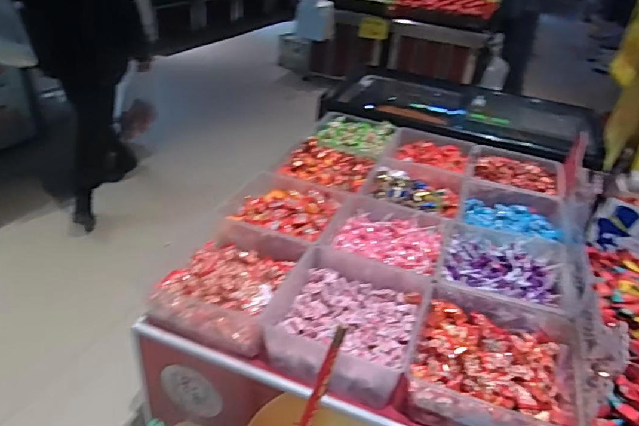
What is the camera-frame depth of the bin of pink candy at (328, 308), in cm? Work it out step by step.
Edges: (263, 312), (407, 357)
Physical span across the line of sight ≈ 33.0 cm
Span in the image = sqrt((407 - 263)^2 + (357 - 312)^2) = 151 px
Focal length ≈ 470 px
Depth = focal length * physical span / span in the image = 470 * 33.0 / 151 = 102.7 cm
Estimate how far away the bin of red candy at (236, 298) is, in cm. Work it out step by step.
Edges: (250, 227), (199, 342)
Physical span across the line of sight ≈ 29.6 cm
Span in the image = sqrt((250 - 199)^2 + (342 - 227)^2) = 126 px
Depth = focal length * physical span / span in the image = 470 * 29.6 / 126 = 110.4 cm
